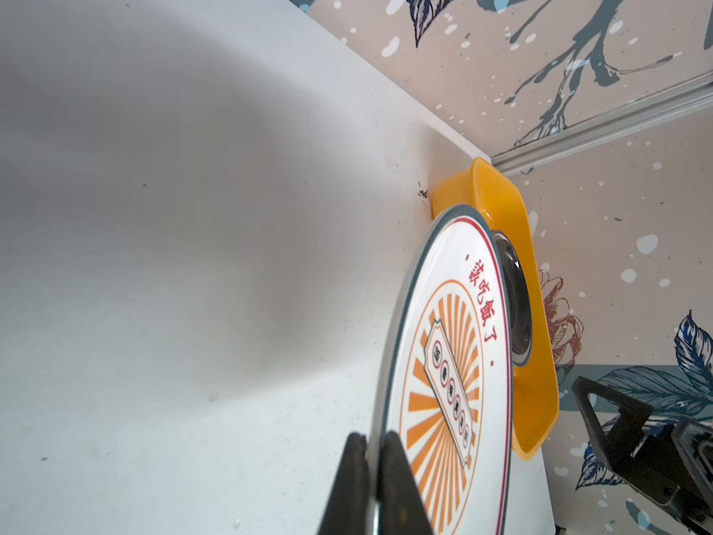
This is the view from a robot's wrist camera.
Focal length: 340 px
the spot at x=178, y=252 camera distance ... 20.5 cm
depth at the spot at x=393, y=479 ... 7.6 cm
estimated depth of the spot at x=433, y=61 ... 44.7 cm
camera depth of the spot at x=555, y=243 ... 69.2 cm
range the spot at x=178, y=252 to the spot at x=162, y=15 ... 14.7 cm
